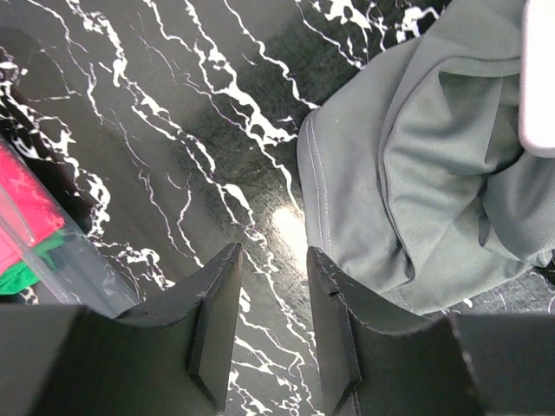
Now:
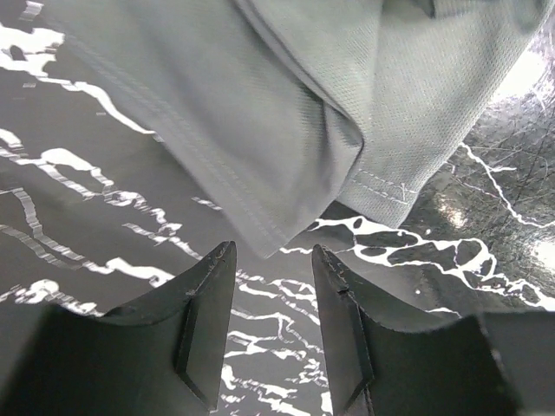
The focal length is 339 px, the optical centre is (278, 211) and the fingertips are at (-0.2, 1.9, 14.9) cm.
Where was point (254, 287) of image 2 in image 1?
[296, 330]
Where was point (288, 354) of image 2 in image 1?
[285, 383]
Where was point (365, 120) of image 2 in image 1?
[419, 268]
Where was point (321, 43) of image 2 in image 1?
[414, 223]
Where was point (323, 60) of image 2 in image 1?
[412, 230]
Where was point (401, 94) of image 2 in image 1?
[437, 264]
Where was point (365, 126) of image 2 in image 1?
[418, 271]
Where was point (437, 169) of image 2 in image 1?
[433, 311]
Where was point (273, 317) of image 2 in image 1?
[293, 354]
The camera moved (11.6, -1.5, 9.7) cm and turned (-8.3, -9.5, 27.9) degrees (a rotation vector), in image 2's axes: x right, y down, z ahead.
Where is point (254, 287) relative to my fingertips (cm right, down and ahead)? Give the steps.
Match in image 1: (296, 330)
Lens distortion: small
Without the rotation = (296, 330) rotated by (8.3, 9.5, -27.9) degrees = (392, 247)
Shift in x = 392 - 254 = 138 px
Pixels from centre = 392 - 278 = 114 px
Depth = (focal length · move right - pixels from centre · move ahead) / shift = (339 · 11.6 - 114 · 9.7) / 138 = (3932.4 - 1105.8) / 138 = 2826.6 / 138 = 20.5 cm
Right of the camera = (x - centre x) · depth / focal length = (254 - 278) · 20.5 / 339 = -1.5 cm
Down from the camera = (y - centre y) · depth / focal length = (287 - 211) · 20.5 / 339 = 4.6 cm
Offset = (right, down, depth) - fingertips = (-1.5, 4.6, 20.5) - (-0.2, 1.9, 14.9) = (-1.3, 2.7, 5.6) cm
Would closing now pinch that exact spot? no
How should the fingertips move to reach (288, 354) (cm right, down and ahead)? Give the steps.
Match in image 1: (285, 383)
Lens distortion: small
Without the rotation = (285, 383) rotated by (8.3, 9.5, -27.9) degrees = (405, 296)
Shift in x = 405 - 288 = 117 px
Pixels from centre = 405 - 278 = 127 px
Depth = (focal length · move right - pixels from centre · move ahead) / shift = (339 · 11.6 - 127 · 9.7) / 117 = (3932.4 - 1231.9) / 117 = 2700.5 / 117 = 23.1 cm
Right of the camera ≈ 0.7 cm
Down from the camera ≈ 9.9 cm
Offset = (right, down, depth) - fingertips = (0.7, 9.9, 23.1) - (-0.2, 1.9, 14.9) = (0.9, 8.0, 8.2) cm
Would closing now pinch that exact spot? no
